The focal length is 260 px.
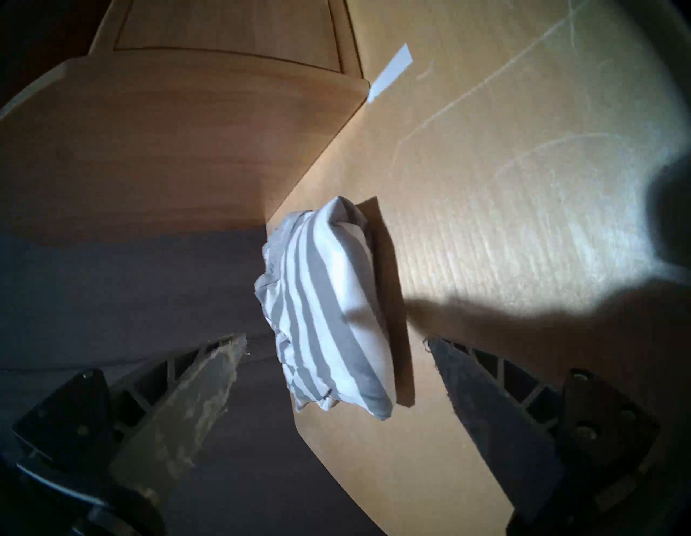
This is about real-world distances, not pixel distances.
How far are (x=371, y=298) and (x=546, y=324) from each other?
84mm

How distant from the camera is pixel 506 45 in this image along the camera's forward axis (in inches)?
3.31

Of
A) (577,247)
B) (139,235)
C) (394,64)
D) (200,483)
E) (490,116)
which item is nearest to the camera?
(577,247)

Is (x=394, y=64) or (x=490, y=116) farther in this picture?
(x=394, y=64)

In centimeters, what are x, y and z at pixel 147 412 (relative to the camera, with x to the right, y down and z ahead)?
(-4.9, 3.7, 5.7)

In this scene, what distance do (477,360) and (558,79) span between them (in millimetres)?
102

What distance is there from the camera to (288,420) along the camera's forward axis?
3.100 ft

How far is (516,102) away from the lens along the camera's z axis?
8.8cm

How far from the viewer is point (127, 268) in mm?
811

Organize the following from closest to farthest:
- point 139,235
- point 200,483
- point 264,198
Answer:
point 264,198 → point 139,235 → point 200,483

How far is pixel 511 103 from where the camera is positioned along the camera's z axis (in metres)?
0.09

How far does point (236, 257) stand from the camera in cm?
96.5

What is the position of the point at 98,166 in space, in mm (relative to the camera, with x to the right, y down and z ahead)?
(-193, -79, 172)

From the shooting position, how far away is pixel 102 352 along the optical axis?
0.73m

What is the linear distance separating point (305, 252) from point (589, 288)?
14.0 cm

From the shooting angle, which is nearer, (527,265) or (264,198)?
(527,265)

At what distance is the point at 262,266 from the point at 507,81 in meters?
0.98

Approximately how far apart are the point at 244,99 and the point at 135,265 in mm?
941

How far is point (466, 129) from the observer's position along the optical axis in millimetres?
110

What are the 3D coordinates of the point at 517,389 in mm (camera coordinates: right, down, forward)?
(51, 36, 69)

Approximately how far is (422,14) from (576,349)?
0.17m

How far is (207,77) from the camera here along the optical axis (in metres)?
0.13

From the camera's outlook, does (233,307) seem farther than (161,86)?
Yes
